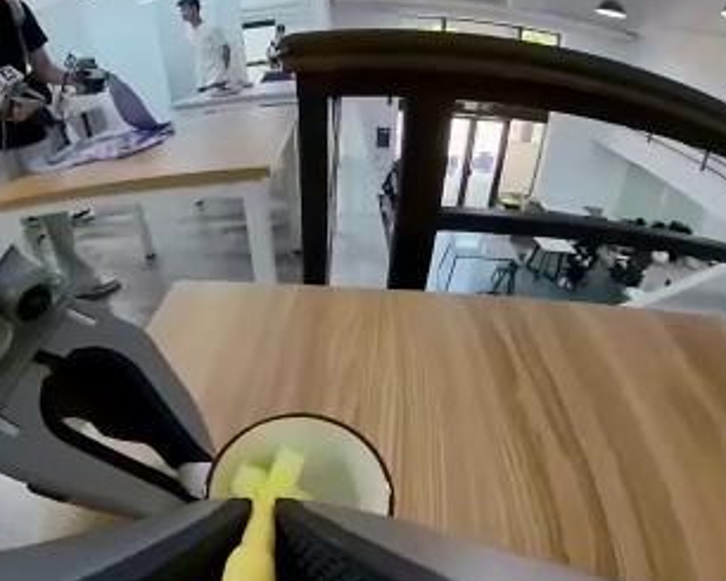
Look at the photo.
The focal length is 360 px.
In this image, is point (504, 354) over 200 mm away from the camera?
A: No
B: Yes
B: Yes
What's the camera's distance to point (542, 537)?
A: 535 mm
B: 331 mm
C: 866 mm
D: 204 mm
D: 204 mm
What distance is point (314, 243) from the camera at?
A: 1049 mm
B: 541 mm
B: 541 mm
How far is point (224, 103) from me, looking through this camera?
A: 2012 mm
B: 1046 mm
A: 2012 mm
